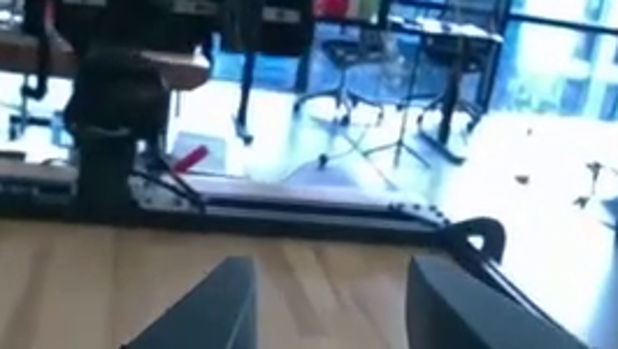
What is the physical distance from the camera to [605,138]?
483.2 cm

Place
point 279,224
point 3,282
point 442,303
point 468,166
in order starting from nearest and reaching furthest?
point 442,303 < point 3,282 < point 279,224 < point 468,166

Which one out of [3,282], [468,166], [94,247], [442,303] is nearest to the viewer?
[442,303]

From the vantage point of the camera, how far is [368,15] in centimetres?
470.7

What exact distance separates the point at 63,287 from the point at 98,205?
14.8cm

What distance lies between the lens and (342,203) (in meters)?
0.870

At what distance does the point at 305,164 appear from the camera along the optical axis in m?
3.906

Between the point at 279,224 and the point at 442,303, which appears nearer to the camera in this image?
the point at 442,303

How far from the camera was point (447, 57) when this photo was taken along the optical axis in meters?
4.821

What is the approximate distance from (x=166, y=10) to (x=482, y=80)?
4.554m

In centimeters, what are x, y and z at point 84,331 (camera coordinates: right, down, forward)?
(-16.4, 11.4, 54.5)

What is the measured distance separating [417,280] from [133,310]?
1.699 ft

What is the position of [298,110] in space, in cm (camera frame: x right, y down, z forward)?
(-7.5, -41.1, 489.0)

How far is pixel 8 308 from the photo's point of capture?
1.824 feet

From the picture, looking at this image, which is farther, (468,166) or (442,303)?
(468,166)

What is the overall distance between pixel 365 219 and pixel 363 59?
4.057 metres

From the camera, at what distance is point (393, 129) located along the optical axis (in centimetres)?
485.4

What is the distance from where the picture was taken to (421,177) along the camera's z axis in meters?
4.105

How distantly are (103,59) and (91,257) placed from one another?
183mm

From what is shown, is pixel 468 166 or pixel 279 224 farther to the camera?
pixel 468 166

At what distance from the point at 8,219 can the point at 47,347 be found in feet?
0.788

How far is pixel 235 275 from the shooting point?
9.9 centimetres

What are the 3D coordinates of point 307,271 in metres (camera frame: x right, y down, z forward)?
(-0.002, 0.090, 0.715)
